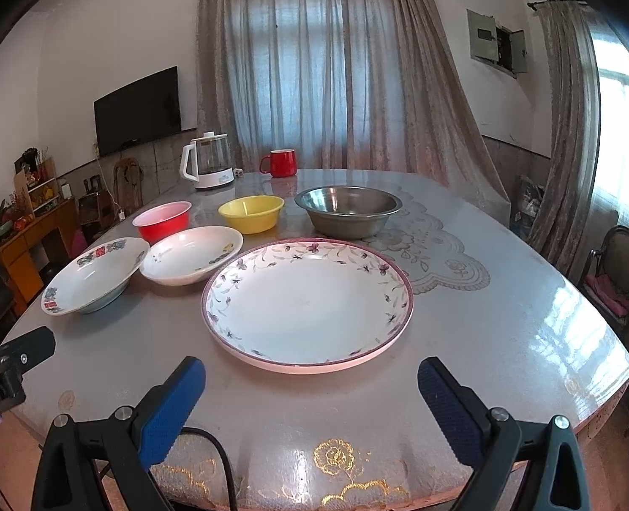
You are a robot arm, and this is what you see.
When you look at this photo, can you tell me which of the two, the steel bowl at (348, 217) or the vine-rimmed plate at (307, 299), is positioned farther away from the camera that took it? the steel bowl
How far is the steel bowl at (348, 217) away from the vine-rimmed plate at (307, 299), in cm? 14.5 cm
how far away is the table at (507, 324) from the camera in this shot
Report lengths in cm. 23.1 cm
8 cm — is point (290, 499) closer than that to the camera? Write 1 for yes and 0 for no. 0
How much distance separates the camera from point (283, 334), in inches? 9.2 in
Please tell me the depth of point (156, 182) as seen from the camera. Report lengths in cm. 202.7 cm
